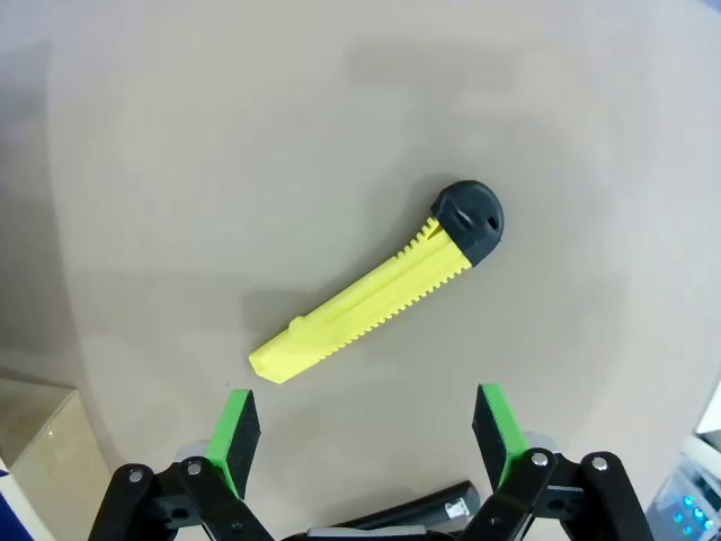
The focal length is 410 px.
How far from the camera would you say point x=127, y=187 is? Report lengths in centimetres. roughly 17.5 cm
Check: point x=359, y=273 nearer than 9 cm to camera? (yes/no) no
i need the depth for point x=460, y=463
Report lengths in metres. roughly 0.242 m
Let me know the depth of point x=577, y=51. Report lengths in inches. roughly 6.5 in
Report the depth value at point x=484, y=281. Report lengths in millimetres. roughly 201 mm
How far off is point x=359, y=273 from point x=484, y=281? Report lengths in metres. roughly 0.064 m
